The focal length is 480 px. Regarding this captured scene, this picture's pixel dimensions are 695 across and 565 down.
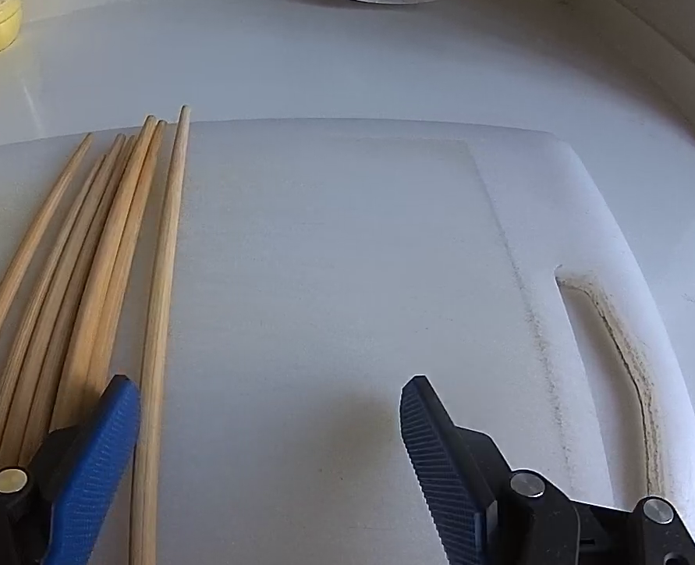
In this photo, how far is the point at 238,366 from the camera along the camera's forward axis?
135 mm

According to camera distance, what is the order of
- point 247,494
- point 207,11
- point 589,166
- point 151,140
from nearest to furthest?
point 247,494
point 151,140
point 589,166
point 207,11

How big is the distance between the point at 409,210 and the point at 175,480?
0.405ft

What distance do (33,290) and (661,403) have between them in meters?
0.221

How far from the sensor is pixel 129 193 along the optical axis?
162 millimetres

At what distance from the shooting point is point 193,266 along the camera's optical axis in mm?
156

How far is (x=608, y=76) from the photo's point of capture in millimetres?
306

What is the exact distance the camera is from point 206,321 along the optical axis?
0.471ft

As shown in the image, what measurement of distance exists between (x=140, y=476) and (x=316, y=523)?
0.047 metres

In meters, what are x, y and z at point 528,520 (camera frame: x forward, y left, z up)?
(0.070, -0.032, -0.039)

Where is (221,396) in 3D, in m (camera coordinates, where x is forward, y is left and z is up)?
(0.129, 0.035, -0.032)

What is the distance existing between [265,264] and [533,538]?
12.0cm

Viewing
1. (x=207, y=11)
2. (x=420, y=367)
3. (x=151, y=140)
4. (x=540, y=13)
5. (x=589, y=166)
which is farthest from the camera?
(x=540, y=13)

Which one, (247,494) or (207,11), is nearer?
(247,494)

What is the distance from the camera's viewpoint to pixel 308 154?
196mm

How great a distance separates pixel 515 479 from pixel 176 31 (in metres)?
0.347

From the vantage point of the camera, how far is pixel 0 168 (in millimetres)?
187

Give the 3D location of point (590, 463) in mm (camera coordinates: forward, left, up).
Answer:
(125, -75, -53)

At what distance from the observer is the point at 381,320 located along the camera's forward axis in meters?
0.149

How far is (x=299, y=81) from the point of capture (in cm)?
25.2

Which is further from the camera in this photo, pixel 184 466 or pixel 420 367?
pixel 420 367

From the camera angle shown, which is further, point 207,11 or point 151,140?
point 207,11

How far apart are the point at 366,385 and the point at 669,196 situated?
0.212 meters
